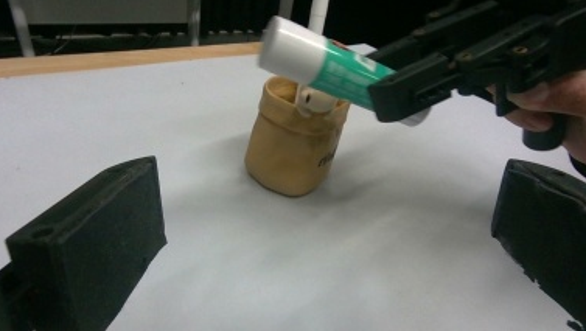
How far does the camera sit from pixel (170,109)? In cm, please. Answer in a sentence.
Pixel (170,109) lies at roughly 35.0cm from the camera.

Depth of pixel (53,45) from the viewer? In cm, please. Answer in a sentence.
Pixel (53,45) appears at a camera distance of 177.4cm.

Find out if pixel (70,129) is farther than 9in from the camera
yes

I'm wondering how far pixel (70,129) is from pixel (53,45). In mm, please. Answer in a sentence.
distance from pixel (53,45) to pixel (70,129) is roughly 1931mm

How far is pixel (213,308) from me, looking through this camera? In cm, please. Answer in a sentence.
Measured from the camera, pixel (213,308) is 19.1cm away.

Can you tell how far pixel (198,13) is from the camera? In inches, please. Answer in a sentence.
Seen from the camera, pixel (198,13) lies at a depth of 68.5in.

